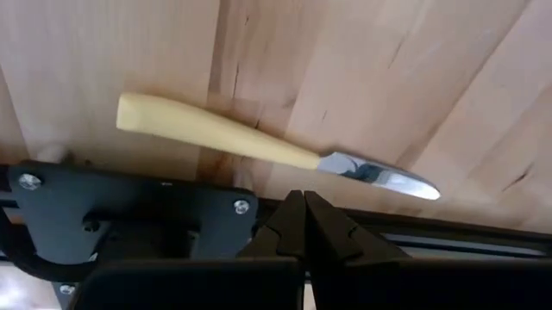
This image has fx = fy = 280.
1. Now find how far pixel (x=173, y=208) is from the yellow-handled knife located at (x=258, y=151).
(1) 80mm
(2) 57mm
(2) 57mm
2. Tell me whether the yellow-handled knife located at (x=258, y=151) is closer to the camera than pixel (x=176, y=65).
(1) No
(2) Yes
(1) No
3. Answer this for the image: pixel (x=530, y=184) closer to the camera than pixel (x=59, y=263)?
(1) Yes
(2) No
(2) No
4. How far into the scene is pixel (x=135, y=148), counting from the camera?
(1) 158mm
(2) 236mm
(1) 158mm
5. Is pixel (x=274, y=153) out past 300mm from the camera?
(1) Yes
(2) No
(2) No
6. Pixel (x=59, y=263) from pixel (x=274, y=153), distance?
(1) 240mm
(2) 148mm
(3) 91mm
(2) 148mm
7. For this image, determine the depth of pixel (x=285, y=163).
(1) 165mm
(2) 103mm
(1) 165mm
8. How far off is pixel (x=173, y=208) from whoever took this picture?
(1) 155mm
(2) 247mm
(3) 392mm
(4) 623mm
(1) 155mm
